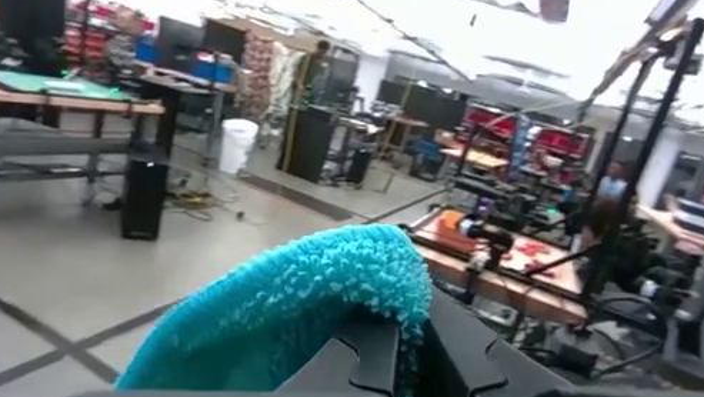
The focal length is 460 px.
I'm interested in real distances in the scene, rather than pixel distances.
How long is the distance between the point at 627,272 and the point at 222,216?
11.293ft

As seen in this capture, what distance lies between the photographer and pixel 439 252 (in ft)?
6.36

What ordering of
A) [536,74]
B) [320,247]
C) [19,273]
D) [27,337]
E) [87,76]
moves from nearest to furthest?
[320,247] < [27,337] < [19,273] < [87,76] < [536,74]

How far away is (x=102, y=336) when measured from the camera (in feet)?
7.33

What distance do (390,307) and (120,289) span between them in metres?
3.00

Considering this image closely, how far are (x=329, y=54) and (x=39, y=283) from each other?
439.9 centimetres

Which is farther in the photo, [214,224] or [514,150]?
[214,224]

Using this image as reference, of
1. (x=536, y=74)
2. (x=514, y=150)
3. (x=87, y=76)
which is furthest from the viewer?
(x=536, y=74)

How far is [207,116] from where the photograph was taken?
5.57 meters

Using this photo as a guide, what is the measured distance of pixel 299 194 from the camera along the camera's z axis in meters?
5.59

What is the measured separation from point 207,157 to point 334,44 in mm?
2142

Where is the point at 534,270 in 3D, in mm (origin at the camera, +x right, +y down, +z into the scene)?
(760, 300, 1891)

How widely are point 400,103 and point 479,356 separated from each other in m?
6.04

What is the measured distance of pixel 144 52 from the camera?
14.190 feet

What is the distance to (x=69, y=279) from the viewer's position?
2663 millimetres

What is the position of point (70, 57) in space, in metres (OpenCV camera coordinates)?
(-2.234, -1.114, 3.757)

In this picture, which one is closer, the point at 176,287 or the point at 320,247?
the point at 320,247

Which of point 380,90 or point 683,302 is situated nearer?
point 683,302

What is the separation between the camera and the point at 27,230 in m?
3.13

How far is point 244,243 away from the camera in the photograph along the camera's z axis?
385.8 cm

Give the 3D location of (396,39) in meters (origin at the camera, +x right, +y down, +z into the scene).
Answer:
(0.550, -1.964, 5.812)

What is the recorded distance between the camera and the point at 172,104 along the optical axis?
423.8 cm

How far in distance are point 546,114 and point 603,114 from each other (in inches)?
23.63
